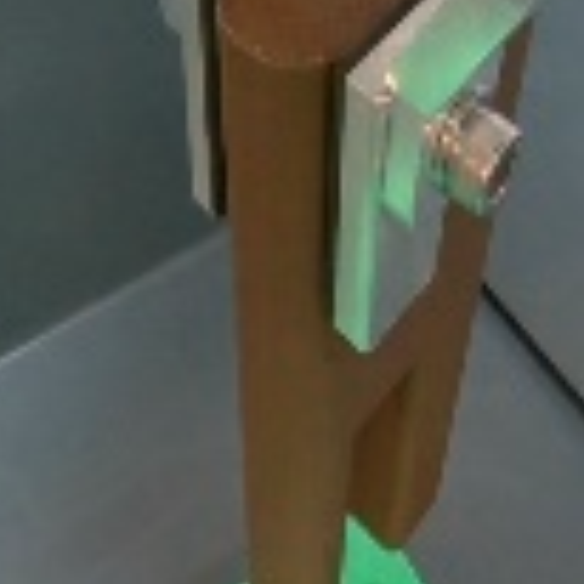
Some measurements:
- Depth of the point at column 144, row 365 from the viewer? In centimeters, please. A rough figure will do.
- Around 38 cm.
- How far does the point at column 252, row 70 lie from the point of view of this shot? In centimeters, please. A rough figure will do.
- 12 cm, roughly.
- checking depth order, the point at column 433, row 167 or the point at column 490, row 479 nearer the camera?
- It looks like the point at column 433, row 167 is nearer.
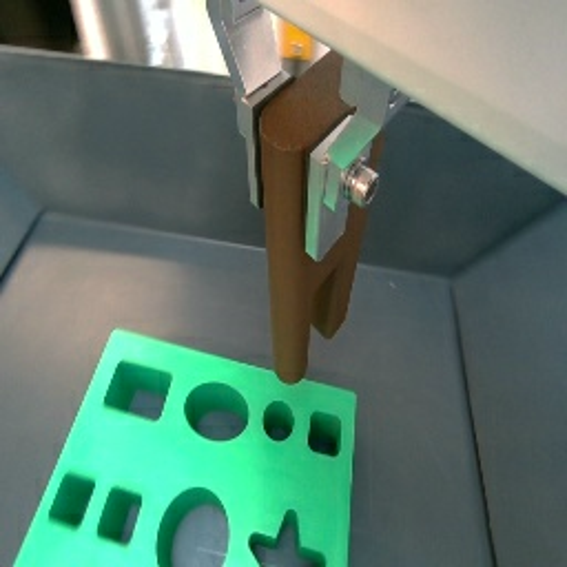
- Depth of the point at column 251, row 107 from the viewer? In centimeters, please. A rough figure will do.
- Around 13 cm.
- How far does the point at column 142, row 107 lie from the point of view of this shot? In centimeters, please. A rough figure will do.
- 36 cm, roughly.
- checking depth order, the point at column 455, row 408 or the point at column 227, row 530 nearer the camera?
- It looks like the point at column 227, row 530 is nearer.
